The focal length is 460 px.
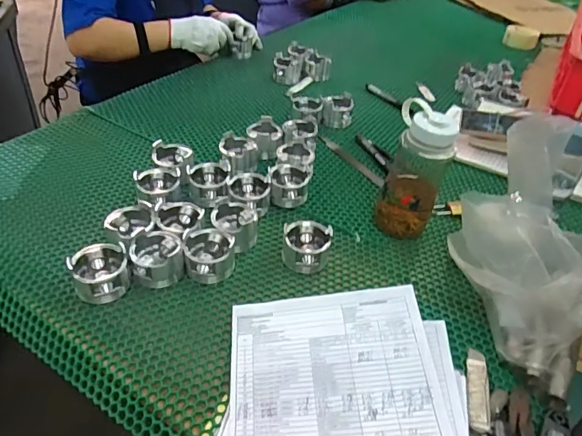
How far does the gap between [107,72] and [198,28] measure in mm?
295

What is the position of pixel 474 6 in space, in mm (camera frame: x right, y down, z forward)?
(702, -810, 1756)

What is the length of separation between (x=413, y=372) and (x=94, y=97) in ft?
3.539

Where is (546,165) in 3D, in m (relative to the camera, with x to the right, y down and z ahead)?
(0.312, -0.064, 0.559)

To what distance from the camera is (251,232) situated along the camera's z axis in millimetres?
643

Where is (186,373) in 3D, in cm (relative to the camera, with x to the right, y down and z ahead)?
(-11.2, 16.7, 49.2)

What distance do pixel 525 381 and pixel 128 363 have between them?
437 millimetres

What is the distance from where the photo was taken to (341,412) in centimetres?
44.9

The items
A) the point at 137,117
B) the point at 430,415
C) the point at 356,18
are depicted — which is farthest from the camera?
the point at 356,18

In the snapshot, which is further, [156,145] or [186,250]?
[156,145]

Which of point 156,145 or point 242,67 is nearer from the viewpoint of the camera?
point 156,145

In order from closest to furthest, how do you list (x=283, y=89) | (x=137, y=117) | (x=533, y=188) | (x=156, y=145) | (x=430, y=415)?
1. (x=430, y=415)
2. (x=533, y=188)
3. (x=156, y=145)
4. (x=137, y=117)
5. (x=283, y=89)

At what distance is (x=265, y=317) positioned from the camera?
0.526 m

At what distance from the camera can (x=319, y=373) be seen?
475 mm

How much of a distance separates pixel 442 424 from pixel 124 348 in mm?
342

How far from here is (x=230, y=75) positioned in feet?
3.535

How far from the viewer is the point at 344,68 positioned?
47.87 inches

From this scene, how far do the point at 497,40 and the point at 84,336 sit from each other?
4.879 ft

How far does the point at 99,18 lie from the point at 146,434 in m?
0.858

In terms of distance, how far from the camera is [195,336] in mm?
528

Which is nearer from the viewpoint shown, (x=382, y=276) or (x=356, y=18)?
(x=382, y=276)

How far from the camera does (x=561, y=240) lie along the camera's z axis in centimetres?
46.0

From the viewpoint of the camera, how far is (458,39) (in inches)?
59.00
